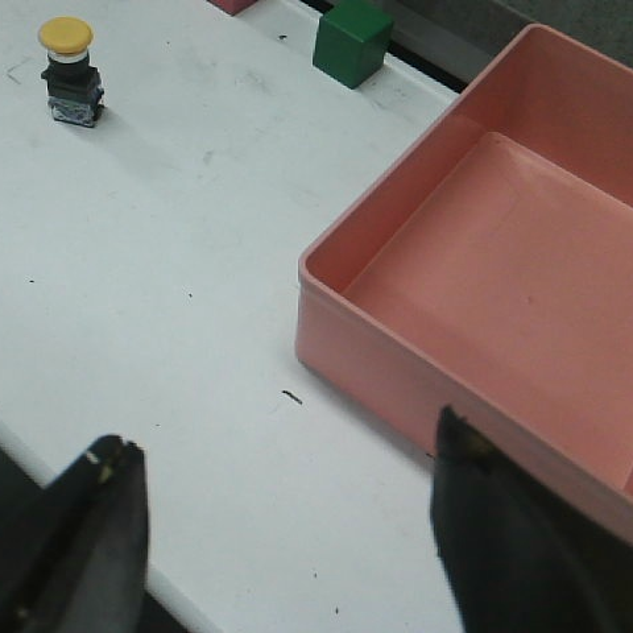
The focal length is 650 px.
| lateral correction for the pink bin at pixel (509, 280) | right |
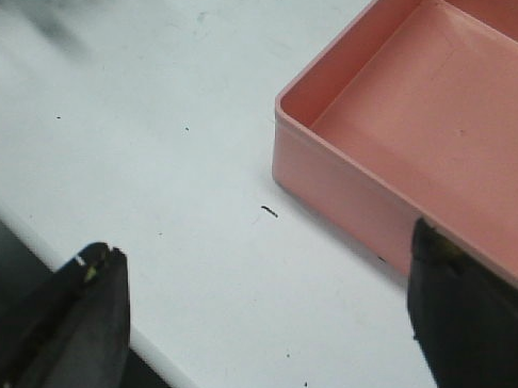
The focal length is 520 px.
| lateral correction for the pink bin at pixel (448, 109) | right |
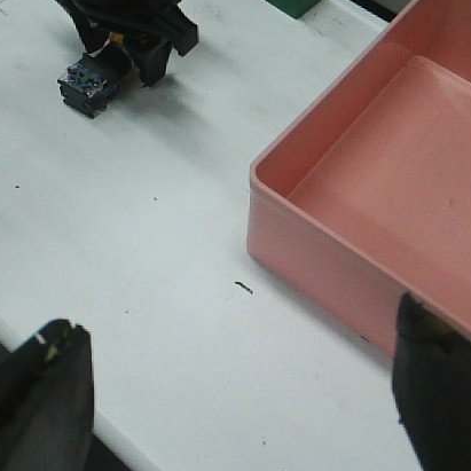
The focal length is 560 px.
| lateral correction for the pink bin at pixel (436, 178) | right |
